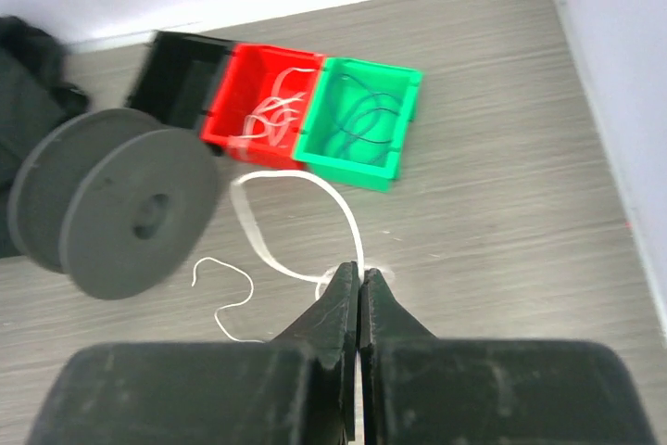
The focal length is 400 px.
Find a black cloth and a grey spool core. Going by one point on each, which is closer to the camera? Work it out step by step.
Black cloth: pixel (31, 101), depth ≈ 53.9 cm
Grey spool core: pixel (145, 198), depth ≈ 41.0 cm
Compare the depths: 41.0 < 53.9
Answer: grey spool core
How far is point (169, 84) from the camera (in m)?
0.57
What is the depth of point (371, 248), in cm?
50.9
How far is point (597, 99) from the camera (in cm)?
53.6
